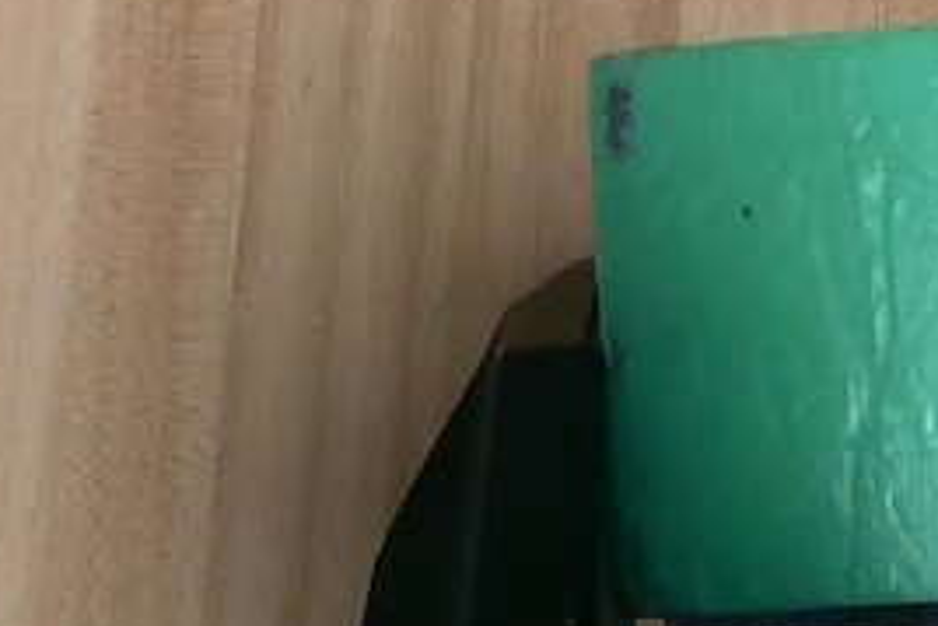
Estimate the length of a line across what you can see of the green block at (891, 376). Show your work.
True size ~ 4.0 cm
Opposite edges: (867, 36), (908, 598)
Apparent size = sqrt((908 - 867)**2 + (598 - 36)**2) = 563 px
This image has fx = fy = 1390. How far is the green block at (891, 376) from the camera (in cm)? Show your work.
Depth = focal length * true size / apparent size = 1390 * 4.0 / 563 = 9.9 cm
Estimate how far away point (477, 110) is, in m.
0.185
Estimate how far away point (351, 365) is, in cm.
17.8
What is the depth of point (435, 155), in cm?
18.4
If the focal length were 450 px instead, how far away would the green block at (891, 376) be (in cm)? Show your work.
Depth = focal length * true size / apparent size = 450 * 4.0 / 563 = 3.2 cm
